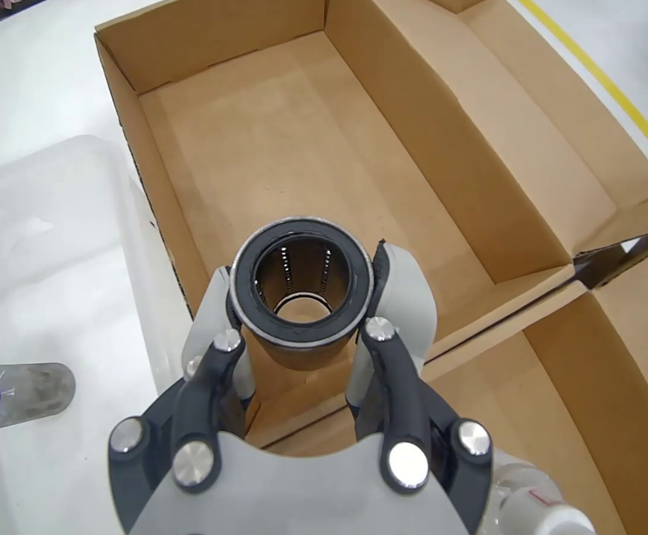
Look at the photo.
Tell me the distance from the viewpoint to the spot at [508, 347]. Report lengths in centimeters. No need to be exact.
I'd estimate 22 cm.

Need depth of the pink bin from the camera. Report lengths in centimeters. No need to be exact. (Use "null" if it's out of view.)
null

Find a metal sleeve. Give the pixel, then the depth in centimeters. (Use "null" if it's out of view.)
[18, 395], 15 cm

